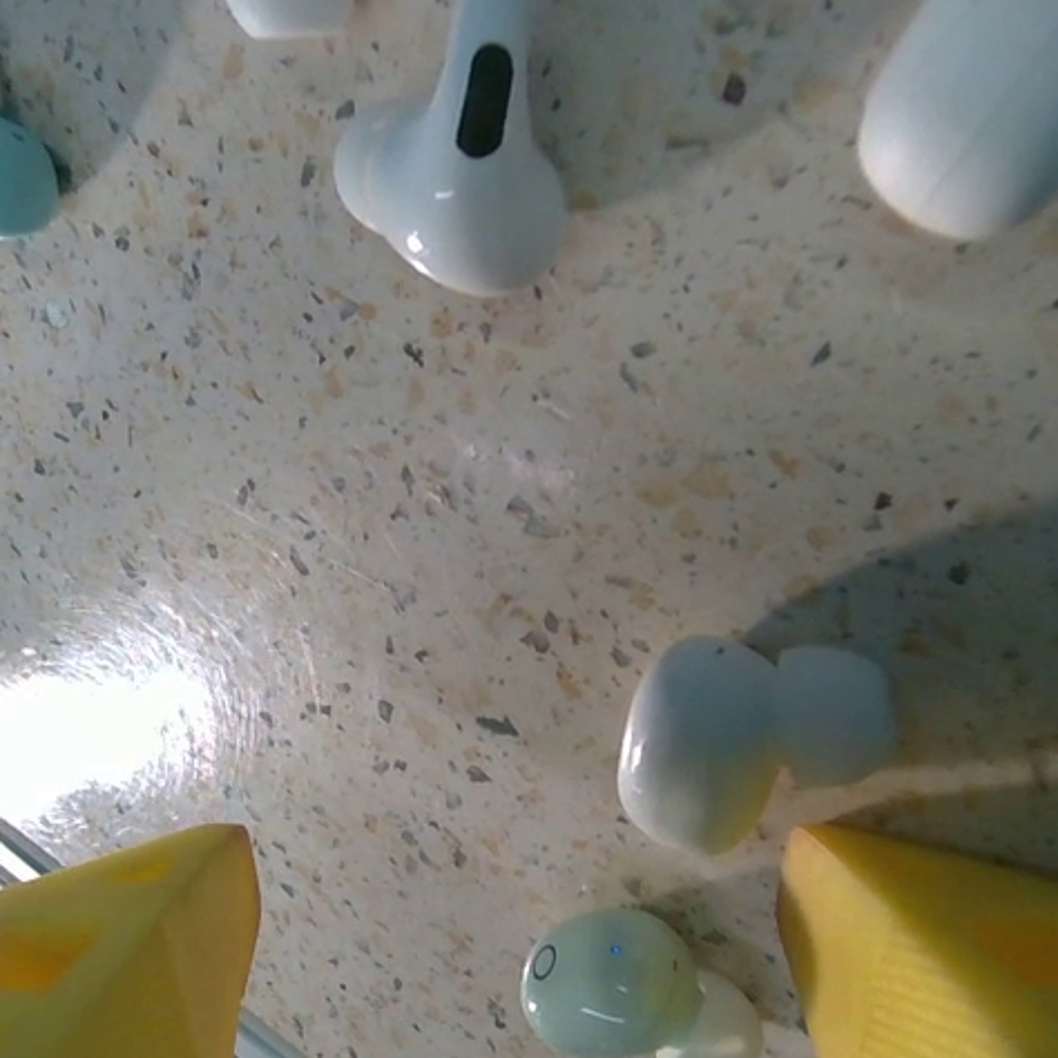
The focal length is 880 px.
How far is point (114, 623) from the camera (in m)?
0.145
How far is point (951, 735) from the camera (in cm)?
7.7
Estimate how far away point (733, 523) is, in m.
0.081
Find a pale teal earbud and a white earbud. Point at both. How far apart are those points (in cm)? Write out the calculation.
Pale teal earbud: pixel (617, 987), depth ≈ 9.6 cm
White earbud: pixel (443, 172), depth ≈ 6.8 cm
Difference in the image plane ≈ 8.0 cm
Depth difference = 9.6 - 6.8 = 2.8 cm
Straight-line distance = sqrt(difference in the image plane^2 + depth difference^2) = sqrt(8.0^2 + 2.8^2) = 8.5 cm
